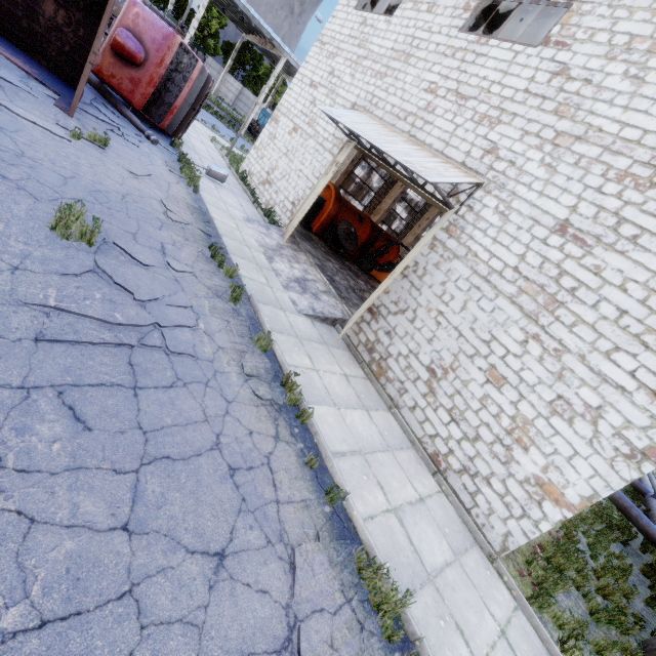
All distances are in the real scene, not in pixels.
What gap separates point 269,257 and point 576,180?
798cm

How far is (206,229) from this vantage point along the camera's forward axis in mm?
8820

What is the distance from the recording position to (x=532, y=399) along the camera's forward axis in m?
6.51

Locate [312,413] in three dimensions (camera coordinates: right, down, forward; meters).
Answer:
(-0.26, 1.42, 5.45)

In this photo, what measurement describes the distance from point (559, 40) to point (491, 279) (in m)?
5.85

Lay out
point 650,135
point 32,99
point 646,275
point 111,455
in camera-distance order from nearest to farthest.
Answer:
point 111,455 → point 646,275 → point 650,135 → point 32,99

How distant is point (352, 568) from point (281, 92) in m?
70.4

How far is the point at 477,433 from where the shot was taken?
7039mm

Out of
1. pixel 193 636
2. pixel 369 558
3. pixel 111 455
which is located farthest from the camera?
pixel 369 558

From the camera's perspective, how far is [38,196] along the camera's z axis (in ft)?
17.6

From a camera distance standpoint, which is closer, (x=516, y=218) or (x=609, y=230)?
(x=609, y=230)

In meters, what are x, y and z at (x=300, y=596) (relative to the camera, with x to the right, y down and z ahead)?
(-0.28, 2.74, 3.36)

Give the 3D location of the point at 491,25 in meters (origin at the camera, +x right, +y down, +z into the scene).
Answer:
(6.48, -12.00, 13.00)

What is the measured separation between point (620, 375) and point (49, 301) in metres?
8.75

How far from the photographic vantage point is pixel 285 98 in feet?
51.2

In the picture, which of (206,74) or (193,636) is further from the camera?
(206,74)

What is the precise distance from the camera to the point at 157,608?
2588mm

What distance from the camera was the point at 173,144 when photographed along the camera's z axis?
12.8 m

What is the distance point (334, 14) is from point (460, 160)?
11.3 metres

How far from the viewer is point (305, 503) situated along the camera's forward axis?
428cm

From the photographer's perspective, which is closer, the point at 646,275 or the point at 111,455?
the point at 111,455

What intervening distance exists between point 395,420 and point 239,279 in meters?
5.04

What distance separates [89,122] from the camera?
9.09 meters
